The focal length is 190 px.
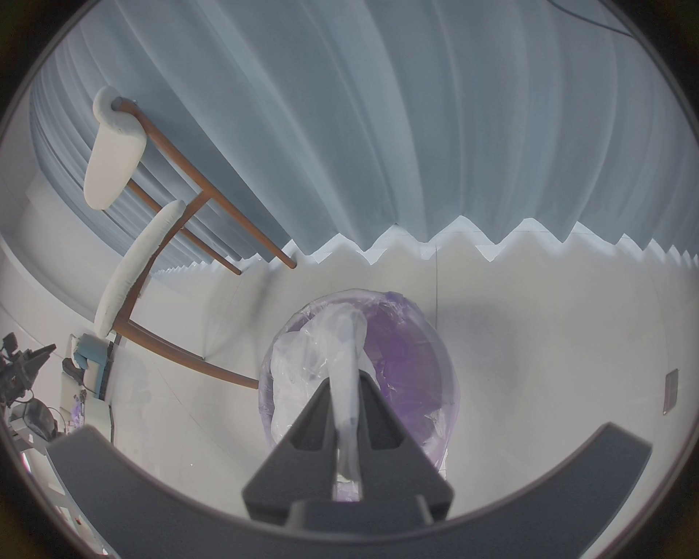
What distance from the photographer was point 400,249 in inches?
21.83

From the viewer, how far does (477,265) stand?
1.412ft

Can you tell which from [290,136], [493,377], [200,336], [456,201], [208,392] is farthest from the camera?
[200,336]

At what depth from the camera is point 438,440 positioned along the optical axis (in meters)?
0.12

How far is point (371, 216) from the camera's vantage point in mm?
496

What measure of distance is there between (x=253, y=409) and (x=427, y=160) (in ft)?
2.50

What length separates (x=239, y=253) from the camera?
77.4cm

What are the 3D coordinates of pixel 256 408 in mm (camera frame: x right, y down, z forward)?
(-268, 374, 450)

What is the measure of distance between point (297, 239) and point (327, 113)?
383 millimetres

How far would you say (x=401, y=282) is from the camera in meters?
0.50

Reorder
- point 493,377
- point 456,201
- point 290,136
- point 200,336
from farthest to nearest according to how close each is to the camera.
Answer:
point 200,336 → point 456,201 → point 290,136 → point 493,377

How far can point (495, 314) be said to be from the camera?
355mm

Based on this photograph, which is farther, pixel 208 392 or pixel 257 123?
pixel 208 392

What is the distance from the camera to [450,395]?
0.14m

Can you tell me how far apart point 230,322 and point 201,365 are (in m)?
0.37

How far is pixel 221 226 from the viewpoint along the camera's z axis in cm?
63.3

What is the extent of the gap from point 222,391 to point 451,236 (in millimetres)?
904

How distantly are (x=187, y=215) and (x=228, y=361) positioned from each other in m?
0.50

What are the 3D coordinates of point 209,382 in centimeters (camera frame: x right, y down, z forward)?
(-53.0, 38.9, 56.4)

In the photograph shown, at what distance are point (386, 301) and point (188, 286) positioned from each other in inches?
55.62

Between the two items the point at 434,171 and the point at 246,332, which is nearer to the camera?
the point at 434,171

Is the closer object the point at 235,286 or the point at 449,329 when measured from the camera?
the point at 449,329

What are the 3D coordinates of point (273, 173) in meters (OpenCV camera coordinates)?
(-0.195, -0.279, 0.436)
